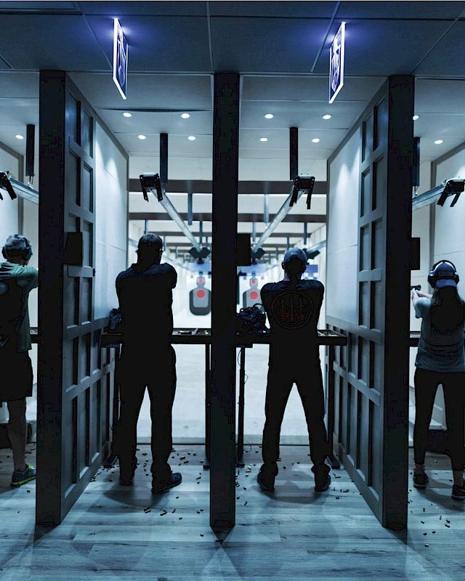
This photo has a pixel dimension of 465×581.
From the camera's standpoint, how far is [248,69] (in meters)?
2.46

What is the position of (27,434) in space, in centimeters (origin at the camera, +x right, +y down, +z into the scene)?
(-172, 121, 380)

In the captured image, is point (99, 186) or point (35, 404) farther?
point (35, 404)

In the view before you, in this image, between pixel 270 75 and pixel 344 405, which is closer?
pixel 270 75

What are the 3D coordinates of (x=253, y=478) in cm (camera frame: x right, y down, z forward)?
(15, 133, 319)

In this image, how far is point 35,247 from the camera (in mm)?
5539

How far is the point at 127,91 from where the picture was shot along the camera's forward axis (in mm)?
2852

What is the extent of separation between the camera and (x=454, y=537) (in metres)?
2.44

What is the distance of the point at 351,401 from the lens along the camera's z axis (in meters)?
3.32

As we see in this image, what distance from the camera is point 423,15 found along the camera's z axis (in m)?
1.97

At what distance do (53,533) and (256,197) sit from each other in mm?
5215

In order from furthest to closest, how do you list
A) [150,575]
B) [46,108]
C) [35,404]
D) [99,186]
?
[35,404] → [99,186] → [46,108] → [150,575]

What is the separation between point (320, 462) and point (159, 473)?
1061mm

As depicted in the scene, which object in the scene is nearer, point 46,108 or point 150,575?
point 150,575

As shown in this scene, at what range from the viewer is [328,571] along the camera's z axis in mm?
2133

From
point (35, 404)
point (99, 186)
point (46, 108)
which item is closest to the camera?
point (46, 108)

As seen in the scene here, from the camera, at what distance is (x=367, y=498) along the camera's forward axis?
281 cm

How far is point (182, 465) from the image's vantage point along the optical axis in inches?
135

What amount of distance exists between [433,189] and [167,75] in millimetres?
2228

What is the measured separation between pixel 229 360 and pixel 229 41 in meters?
1.64

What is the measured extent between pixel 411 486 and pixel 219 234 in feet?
7.13

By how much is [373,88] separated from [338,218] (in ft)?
4.08

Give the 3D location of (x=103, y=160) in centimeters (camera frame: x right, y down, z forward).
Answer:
(-97, -98, 341)
